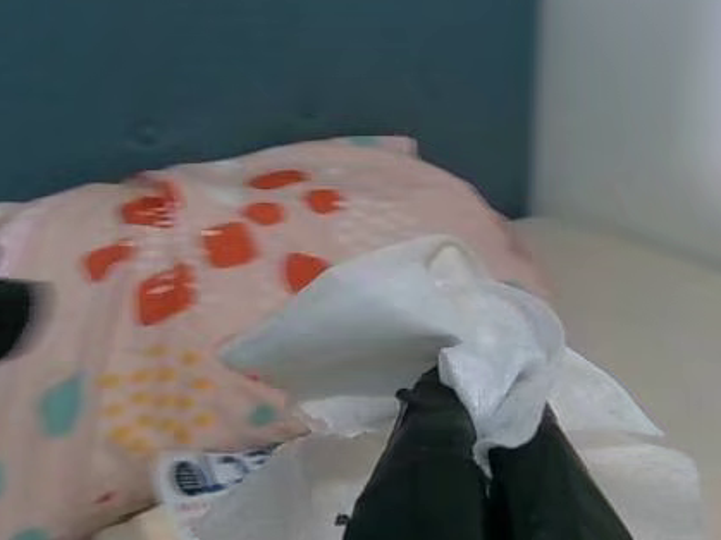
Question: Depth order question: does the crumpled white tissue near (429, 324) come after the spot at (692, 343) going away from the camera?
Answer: nope

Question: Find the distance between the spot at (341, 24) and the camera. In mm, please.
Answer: 919 mm

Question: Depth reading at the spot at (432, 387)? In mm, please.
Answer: 85 mm

